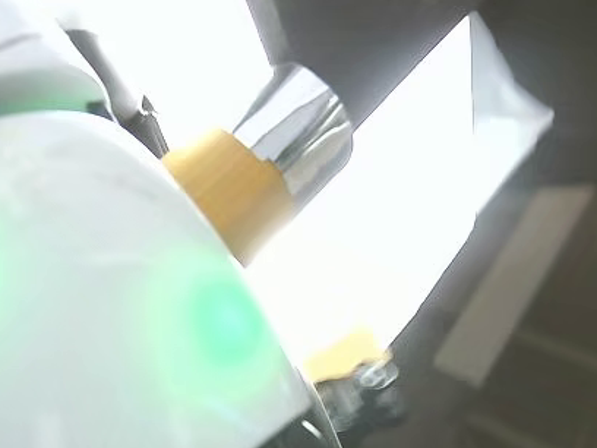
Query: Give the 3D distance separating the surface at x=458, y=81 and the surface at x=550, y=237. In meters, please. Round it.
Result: about 2.07 m
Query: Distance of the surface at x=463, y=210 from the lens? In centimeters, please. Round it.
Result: about 66 cm
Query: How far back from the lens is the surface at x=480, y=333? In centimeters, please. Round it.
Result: about 216 cm
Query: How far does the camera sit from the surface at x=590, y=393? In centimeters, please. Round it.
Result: about 193 cm
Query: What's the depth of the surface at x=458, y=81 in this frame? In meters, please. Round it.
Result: about 0.56 m
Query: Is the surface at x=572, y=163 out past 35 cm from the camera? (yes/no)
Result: yes
